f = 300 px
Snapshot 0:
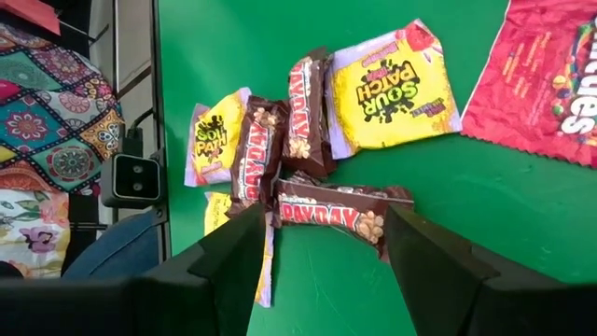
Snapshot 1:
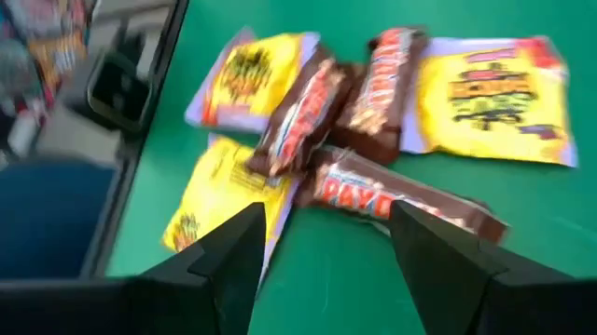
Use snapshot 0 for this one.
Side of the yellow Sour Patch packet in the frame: right.
